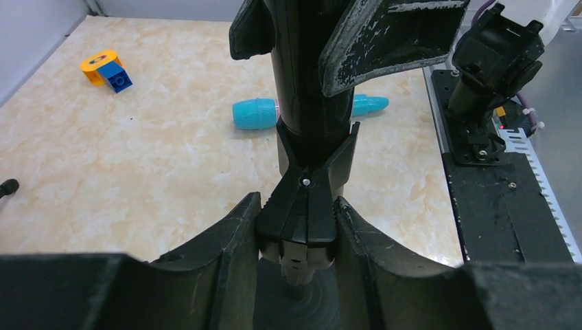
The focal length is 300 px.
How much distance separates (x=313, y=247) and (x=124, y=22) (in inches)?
28.62

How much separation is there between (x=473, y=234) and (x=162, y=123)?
461 millimetres

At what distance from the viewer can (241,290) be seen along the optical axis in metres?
0.092

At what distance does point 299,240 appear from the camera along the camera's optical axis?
4.56 inches

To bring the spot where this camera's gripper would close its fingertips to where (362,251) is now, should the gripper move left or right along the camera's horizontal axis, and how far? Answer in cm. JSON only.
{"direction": "right", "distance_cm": 1.8}

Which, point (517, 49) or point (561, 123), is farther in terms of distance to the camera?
point (561, 123)

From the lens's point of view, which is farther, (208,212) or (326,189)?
(208,212)

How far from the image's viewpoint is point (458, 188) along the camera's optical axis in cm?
38.7

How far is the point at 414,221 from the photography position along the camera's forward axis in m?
0.364

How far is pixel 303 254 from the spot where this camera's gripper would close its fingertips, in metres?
0.034

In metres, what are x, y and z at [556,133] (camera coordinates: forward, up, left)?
(0.437, 0.048, -0.388)

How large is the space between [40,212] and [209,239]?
419 millimetres

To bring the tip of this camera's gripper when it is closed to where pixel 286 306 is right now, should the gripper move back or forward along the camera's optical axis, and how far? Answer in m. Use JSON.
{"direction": "forward", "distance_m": 0.154}

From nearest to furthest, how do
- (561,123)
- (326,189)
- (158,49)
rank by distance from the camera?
(326,189), (561,123), (158,49)

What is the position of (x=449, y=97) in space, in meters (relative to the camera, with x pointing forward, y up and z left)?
(0.472, 0.107, -0.247)

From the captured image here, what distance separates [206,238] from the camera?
9.1 cm

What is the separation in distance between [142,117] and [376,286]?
49.6 centimetres

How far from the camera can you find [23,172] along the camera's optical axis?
41.4 cm

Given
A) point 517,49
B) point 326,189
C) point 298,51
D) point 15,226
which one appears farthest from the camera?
point 15,226

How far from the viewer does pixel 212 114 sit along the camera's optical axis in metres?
0.472

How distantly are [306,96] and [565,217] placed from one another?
413 mm

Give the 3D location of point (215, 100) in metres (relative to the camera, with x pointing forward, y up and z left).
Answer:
(0.490, 0.106, 0.133)

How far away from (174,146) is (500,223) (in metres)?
0.446

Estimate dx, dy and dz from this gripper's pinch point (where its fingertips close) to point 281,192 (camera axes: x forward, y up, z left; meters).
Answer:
(-0.017, 0.007, 0.007)

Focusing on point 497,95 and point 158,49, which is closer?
point 497,95

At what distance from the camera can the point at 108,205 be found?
0.382 m

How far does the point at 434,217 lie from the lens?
367mm
